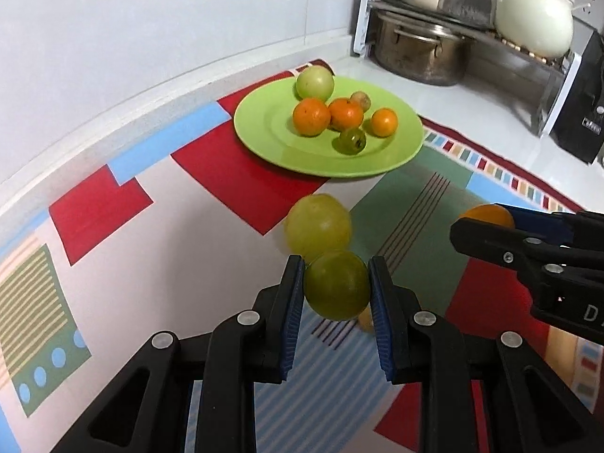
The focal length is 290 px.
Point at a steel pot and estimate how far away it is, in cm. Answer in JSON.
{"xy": [417, 51], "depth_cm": 44.8}
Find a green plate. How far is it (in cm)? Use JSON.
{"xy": [269, 133], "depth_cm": 30.3}
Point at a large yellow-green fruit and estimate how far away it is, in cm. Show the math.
Position in the image: (318, 228)
Edge pixels: (285, 237), (349, 213)
Size in the image = √((349 − 285)² + (237 − 213)²) = 68 px
True size ≈ 4.6 cm
Distance from the camera = focal length × true size / size in the image = 290 × 4.6 / 68 = 19.6 cm
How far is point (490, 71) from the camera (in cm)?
57.2
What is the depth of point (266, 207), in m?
0.244
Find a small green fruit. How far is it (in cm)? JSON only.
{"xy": [336, 284], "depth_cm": 10.6}
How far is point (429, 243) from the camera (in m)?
0.233
